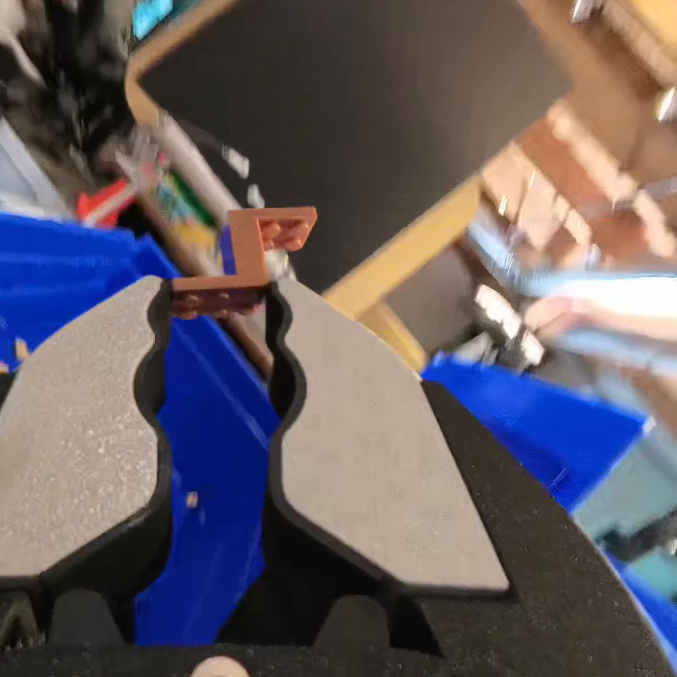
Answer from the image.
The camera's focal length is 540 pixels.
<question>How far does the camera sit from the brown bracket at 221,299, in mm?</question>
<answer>around 132mm</answer>
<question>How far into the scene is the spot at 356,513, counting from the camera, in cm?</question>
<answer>around 7.4cm</answer>
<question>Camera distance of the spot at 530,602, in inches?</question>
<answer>around 2.7in</answer>
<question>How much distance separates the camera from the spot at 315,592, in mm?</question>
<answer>around 75mm</answer>
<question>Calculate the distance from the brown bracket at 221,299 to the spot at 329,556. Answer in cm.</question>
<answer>around 7.8cm</answer>
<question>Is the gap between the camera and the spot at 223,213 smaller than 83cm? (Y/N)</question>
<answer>Y</answer>
